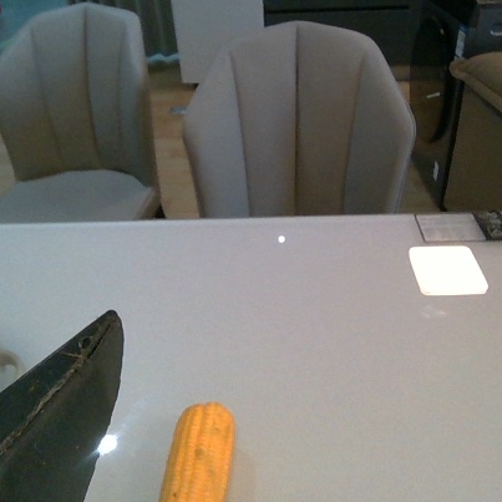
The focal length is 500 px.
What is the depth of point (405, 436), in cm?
46.5
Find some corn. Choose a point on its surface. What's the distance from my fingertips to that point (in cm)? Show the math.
Where the fingertips would meet: at (324, 332), depth ≈ 10.0 cm
Corn: at (201, 452), depth ≈ 38.7 cm
Forward = object depth - fingertip depth = 38.7 - 10.0 = 28.7 cm
Right of the fingertips ≈ -7.4 cm
Down from the fingertips ≈ 15.9 cm
Distance = √(forward² + right² + down²) = √(28.7² + (-7.4)² + 15.9²) = 33.6 cm
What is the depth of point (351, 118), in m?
1.04
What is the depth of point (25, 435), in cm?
6.8
